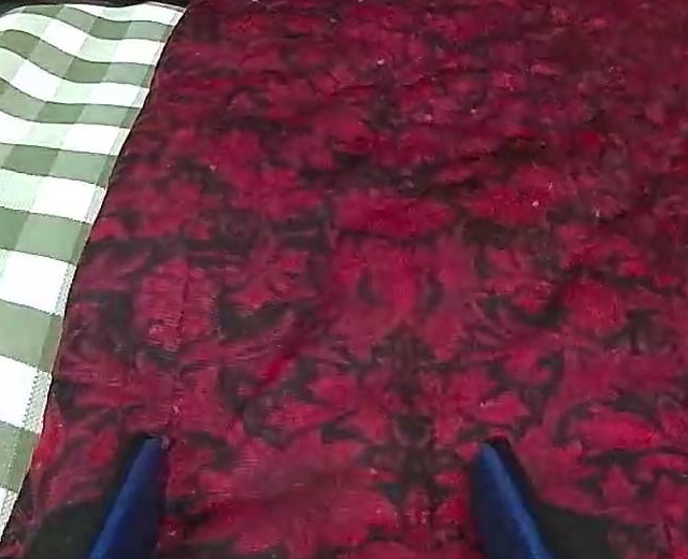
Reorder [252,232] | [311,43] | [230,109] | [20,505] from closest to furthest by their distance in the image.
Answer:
[20,505], [252,232], [230,109], [311,43]

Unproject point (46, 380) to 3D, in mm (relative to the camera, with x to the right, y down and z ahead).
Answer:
(-61, 21, 126)

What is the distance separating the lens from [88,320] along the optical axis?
4.92 inches

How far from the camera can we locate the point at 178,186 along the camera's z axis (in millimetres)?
156

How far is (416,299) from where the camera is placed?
14.5 cm

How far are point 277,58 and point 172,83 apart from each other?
0.038 metres

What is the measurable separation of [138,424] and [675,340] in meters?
0.130

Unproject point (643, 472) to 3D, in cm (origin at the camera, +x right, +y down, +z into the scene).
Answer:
(6.4, 4.0, 12.6)

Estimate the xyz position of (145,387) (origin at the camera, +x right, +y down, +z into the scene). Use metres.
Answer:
(-0.037, 0.020, 0.118)

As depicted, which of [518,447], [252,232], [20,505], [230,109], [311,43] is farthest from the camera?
[311,43]

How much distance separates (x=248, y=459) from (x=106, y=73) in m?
0.152

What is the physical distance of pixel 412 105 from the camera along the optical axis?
205mm

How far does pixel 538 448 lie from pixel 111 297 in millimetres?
92

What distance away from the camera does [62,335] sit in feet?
0.401

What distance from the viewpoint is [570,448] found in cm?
12.7

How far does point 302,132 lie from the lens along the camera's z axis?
182 mm

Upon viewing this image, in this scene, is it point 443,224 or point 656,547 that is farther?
point 443,224

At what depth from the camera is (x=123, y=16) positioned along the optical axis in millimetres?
233

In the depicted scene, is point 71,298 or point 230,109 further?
point 230,109

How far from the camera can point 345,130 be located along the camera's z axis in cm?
18.7

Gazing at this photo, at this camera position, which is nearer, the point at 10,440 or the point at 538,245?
the point at 10,440

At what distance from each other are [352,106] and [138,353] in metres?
0.108

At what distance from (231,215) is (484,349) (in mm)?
65
